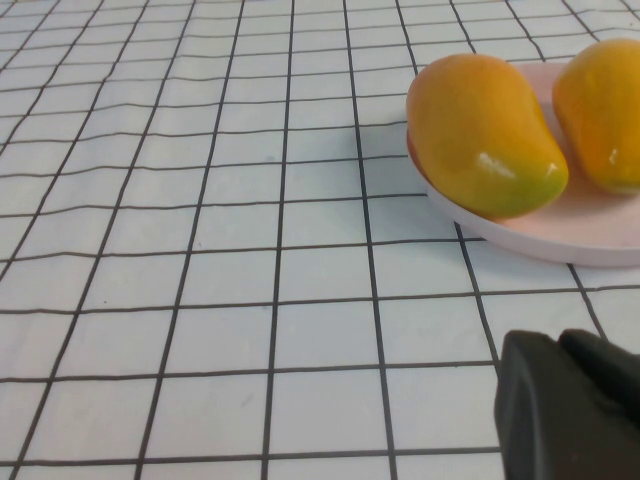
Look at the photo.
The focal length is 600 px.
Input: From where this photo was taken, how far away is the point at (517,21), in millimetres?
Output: 517
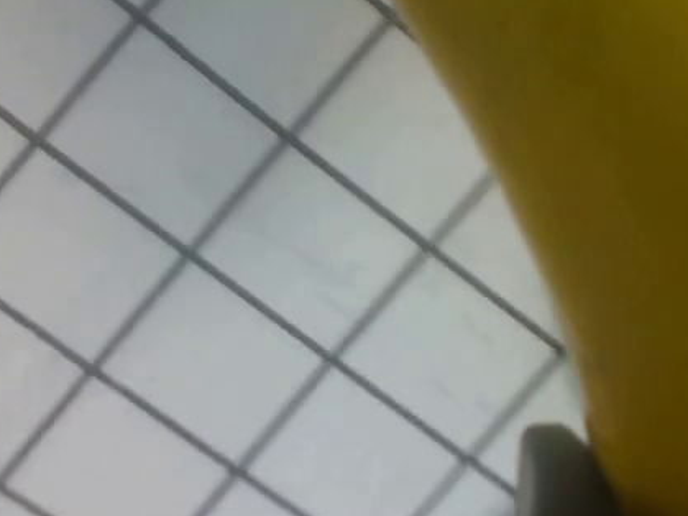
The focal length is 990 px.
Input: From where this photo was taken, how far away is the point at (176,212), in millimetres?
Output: 259
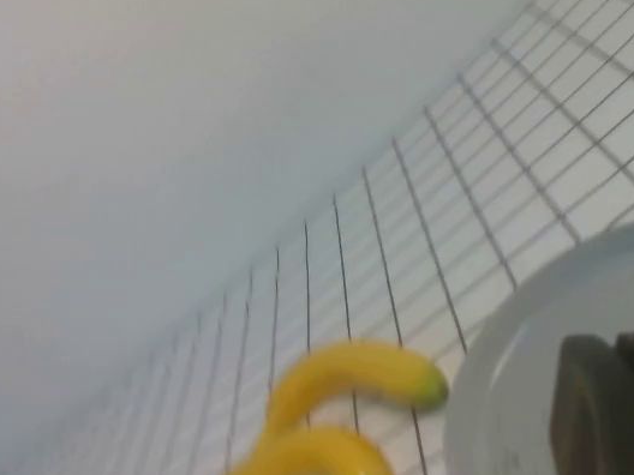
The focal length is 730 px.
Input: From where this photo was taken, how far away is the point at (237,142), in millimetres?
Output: 789
